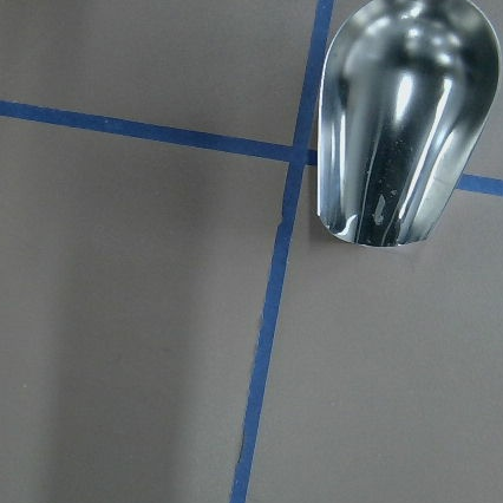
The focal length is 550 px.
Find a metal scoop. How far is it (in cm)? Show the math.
Pixel: (411, 67)
Endpoints: (324, 75), (480, 132)
Size in the image = √((480 − 324)² + (132 − 75)²) = 166 px
True size ≈ 9.3 cm
Distance = focal length × true size ÷ size in the image = 550 × 9.3 ÷ 166 = 30.8 cm
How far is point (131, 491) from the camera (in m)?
0.361
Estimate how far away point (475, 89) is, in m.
0.300
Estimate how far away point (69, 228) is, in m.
0.358
